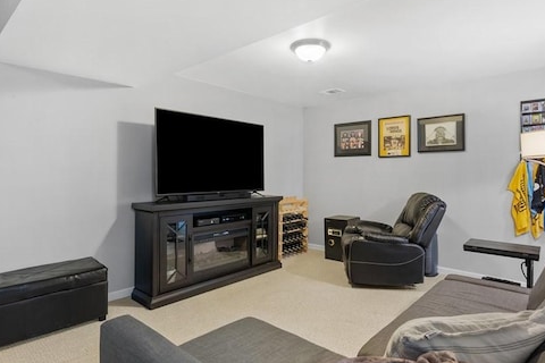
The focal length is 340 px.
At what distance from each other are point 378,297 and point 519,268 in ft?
5.39

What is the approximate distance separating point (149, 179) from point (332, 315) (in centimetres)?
228

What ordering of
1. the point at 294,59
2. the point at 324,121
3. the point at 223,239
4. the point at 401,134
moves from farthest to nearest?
the point at 324,121
the point at 401,134
the point at 223,239
the point at 294,59

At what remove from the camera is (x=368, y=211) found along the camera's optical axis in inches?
194

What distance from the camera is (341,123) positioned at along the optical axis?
5.23 meters

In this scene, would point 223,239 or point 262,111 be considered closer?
point 223,239

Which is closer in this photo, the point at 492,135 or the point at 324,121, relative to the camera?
the point at 492,135

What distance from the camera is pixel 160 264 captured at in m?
3.24

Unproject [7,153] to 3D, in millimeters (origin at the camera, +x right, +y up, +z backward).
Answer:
(-2120, 227, -2776)

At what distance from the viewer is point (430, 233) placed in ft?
11.7

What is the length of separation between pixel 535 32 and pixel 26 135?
13.8 feet

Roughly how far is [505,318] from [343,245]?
9.13ft

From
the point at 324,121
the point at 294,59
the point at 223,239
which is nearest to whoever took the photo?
the point at 294,59

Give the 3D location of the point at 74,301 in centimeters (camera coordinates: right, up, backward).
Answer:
(-153, -92, -271)

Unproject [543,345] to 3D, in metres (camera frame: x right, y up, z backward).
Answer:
(0.78, -0.47, -0.97)

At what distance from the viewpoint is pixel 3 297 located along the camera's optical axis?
2410mm

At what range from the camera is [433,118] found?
424 cm

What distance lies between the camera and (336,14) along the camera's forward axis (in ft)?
7.61

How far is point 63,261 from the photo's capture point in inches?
120

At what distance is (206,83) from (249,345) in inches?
133

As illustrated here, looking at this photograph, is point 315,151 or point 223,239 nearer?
point 223,239

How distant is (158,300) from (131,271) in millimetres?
562

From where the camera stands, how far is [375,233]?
12.7 ft
